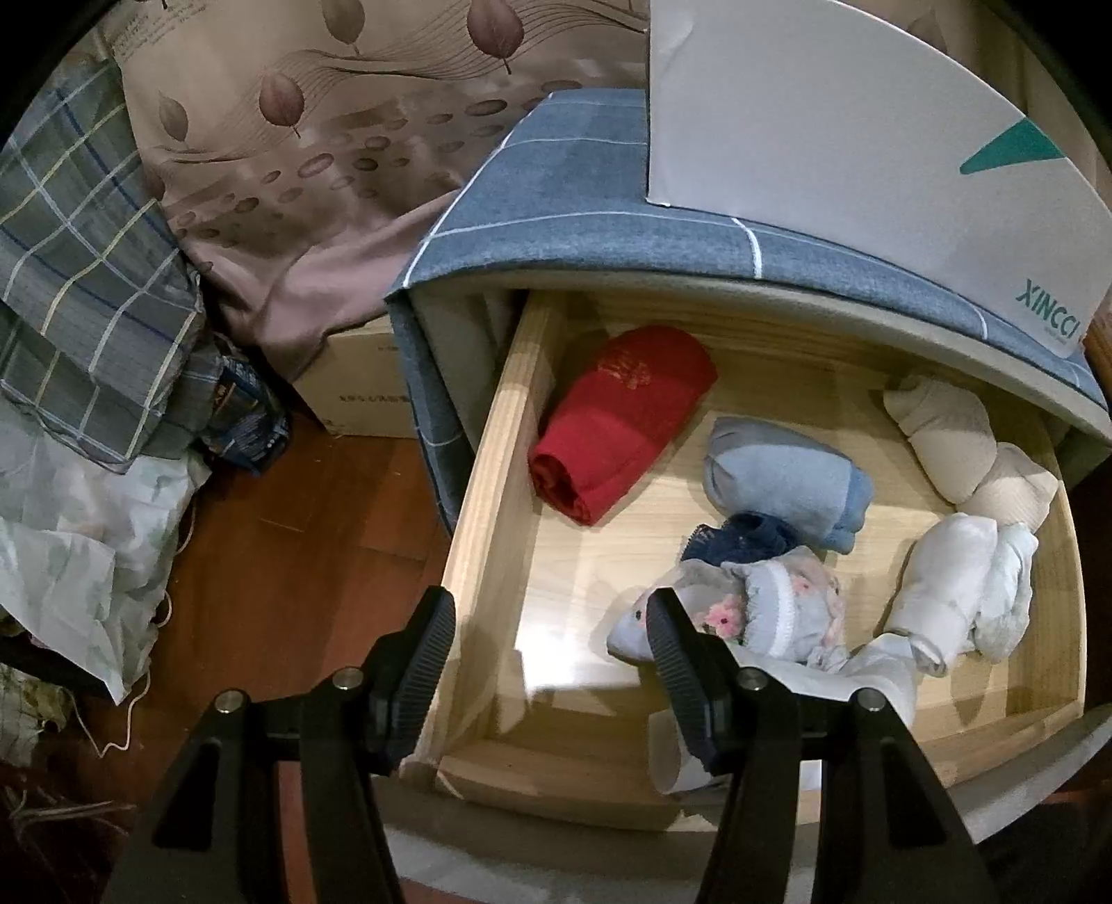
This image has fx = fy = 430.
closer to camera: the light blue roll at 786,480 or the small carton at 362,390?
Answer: The light blue roll.
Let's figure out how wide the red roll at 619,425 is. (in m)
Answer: 0.062 meters.
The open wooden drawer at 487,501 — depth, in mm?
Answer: 169 millimeters.
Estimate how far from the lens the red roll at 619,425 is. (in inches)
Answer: 8.3 inches.
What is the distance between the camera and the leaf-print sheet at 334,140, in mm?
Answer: 353 millimeters.
